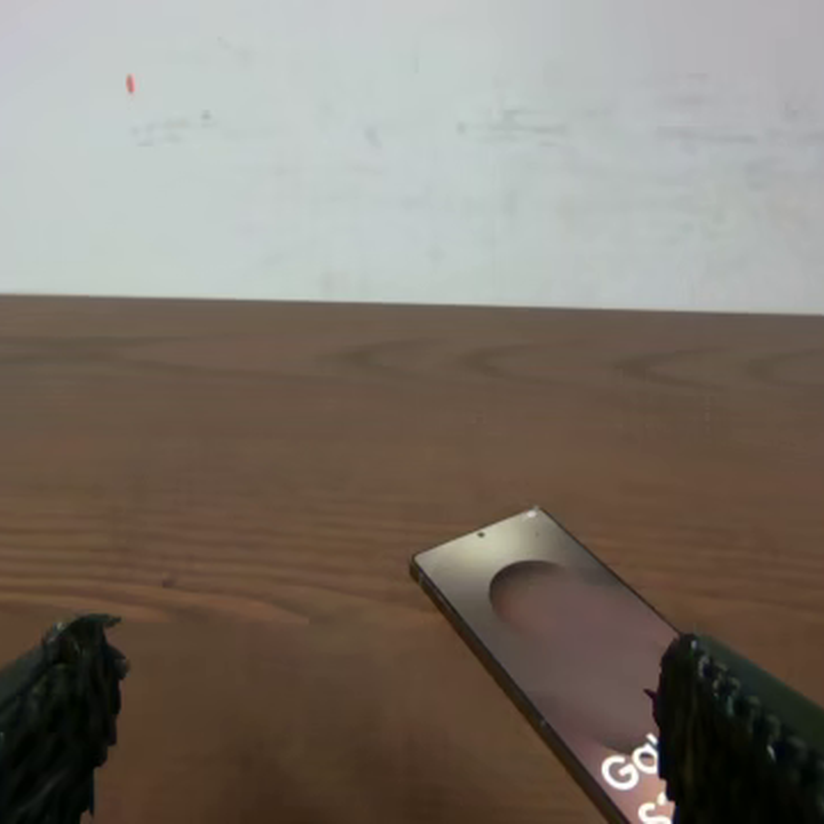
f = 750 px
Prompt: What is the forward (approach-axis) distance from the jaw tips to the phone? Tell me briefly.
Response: 16.7 centimeters from the fingertips.

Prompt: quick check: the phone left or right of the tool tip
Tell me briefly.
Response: Right, that's it.

